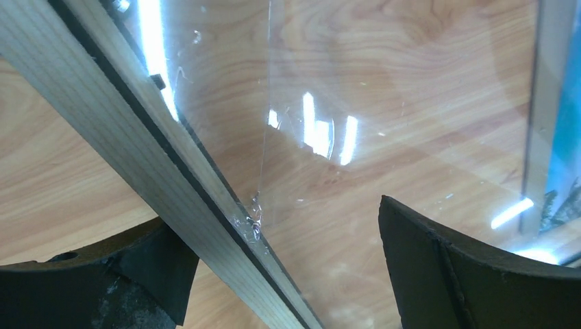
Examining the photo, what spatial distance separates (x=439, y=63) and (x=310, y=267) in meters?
0.186

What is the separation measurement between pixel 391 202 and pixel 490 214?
223 mm

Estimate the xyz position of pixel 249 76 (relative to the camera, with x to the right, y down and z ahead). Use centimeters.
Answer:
(-2.8, -5.4, 17.7)

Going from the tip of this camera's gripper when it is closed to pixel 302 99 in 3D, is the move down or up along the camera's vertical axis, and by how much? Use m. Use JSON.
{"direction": "up", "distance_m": 0.062}

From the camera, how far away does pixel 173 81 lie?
0.538ft

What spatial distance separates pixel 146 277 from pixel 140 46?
123mm

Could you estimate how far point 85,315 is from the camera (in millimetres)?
62

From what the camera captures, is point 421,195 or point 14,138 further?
point 421,195

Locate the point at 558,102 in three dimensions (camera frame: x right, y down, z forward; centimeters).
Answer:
(24.2, -6.0, 27.0)

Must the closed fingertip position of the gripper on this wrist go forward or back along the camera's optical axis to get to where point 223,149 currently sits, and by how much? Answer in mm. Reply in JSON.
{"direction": "forward", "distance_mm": 36}

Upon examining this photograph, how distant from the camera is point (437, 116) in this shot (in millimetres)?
233

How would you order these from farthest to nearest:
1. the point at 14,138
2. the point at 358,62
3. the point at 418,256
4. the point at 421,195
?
the point at 421,195 > the point at 358,62 > the point at 14,138 > the point at 418,256

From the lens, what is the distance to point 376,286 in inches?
10.73

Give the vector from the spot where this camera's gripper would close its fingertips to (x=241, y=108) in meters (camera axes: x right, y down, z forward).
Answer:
(-0.032, -0.053, 0.032)

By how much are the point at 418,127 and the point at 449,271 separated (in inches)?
6.63

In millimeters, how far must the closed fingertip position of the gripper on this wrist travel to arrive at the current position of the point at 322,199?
76

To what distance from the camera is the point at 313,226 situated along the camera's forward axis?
22.8cm

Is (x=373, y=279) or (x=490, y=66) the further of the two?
(x=373, y=279)

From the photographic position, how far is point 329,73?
7.59 inches

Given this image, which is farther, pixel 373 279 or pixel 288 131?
pixel 373 279

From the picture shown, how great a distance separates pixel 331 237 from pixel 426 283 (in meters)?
0.143

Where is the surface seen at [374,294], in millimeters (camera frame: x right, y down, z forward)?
(73, 119, 275)

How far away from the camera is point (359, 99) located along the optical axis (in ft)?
0.675

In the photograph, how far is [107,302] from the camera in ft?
0.225

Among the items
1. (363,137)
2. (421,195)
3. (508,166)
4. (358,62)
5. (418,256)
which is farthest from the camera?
(508,166)

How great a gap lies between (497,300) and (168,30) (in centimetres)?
17.6

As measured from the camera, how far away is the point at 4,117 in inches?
5.71
